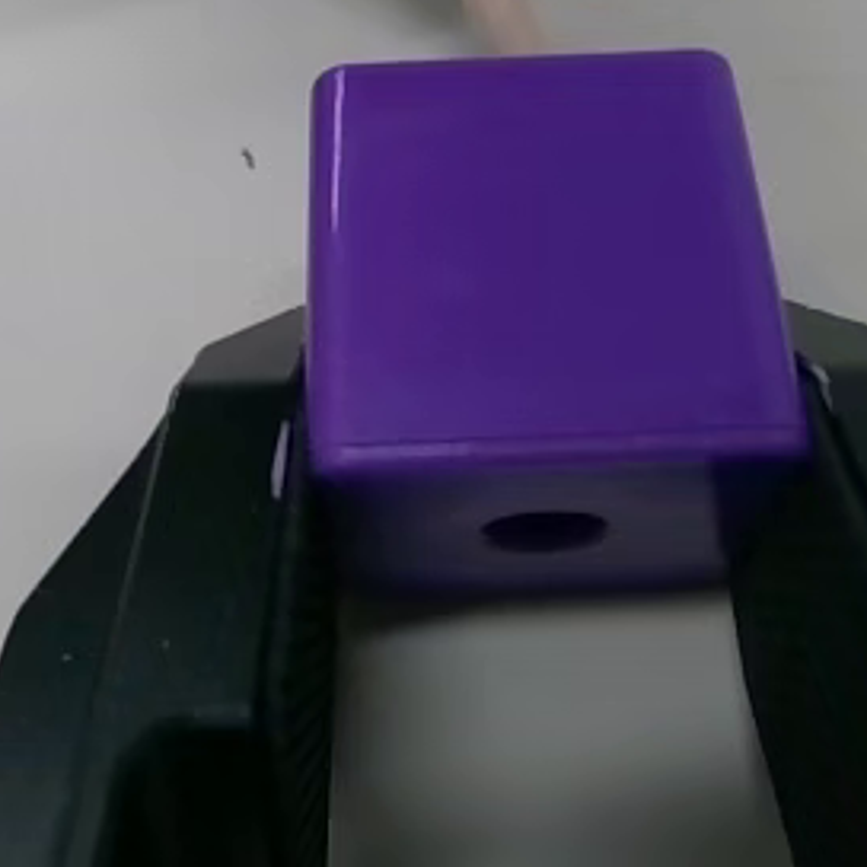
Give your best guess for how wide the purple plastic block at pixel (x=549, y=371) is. Around 28 millimetres.
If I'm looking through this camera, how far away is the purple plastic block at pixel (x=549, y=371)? Around 72 millimetres.
